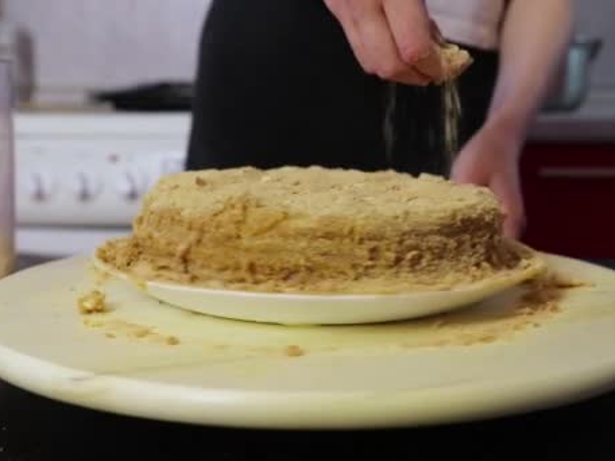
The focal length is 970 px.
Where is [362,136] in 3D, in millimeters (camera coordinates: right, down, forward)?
(75, -129, 1341)

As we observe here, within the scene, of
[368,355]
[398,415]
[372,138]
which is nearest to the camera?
[398,415]

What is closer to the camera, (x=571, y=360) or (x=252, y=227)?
(x=571, y=360)

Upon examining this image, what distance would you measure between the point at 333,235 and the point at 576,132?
1.17 m

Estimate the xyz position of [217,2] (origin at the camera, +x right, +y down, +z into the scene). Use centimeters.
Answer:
(-13, -33, 141)

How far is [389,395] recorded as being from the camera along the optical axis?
1.58ft

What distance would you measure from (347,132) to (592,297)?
67cm

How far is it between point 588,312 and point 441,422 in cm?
23

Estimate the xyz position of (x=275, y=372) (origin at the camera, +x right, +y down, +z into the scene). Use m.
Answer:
(-0.02, 0.08, 0.53)

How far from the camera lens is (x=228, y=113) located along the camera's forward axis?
55.0 inches

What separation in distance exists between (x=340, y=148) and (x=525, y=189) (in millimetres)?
533

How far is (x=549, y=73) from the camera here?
1.25 meters

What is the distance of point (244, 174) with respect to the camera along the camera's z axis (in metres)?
0.82

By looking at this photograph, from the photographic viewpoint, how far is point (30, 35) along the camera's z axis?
2489 mm

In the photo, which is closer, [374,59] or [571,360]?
[571,360]

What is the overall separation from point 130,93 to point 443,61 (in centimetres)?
132

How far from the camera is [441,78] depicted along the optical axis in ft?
2.54

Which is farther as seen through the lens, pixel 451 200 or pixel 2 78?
pixel 2 78

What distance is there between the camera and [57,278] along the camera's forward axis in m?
0.80

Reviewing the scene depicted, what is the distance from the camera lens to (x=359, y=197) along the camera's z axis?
0.71 metres

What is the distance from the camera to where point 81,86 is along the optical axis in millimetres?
2482

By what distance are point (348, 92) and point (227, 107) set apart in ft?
0.59

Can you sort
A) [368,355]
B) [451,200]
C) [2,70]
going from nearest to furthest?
[368,355] < [451,200] < [2,70]
